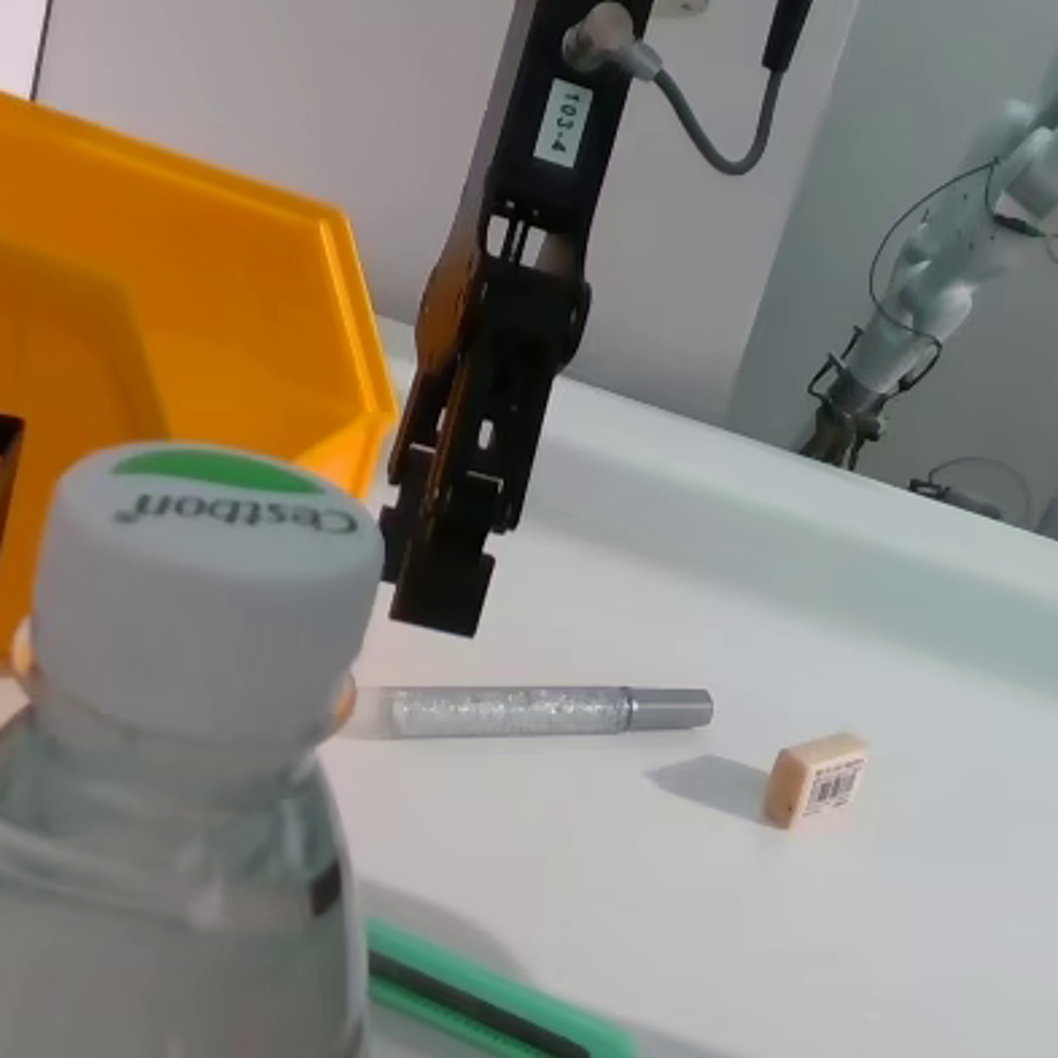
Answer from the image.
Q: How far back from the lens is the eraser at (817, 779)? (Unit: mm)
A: 483 mm
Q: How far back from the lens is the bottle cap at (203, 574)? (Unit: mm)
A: 146 mm
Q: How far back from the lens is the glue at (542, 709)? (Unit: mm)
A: 490 mm
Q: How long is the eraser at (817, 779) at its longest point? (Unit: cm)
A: 3.5 cm
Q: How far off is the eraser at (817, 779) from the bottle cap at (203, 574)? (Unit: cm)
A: 36.0 cm
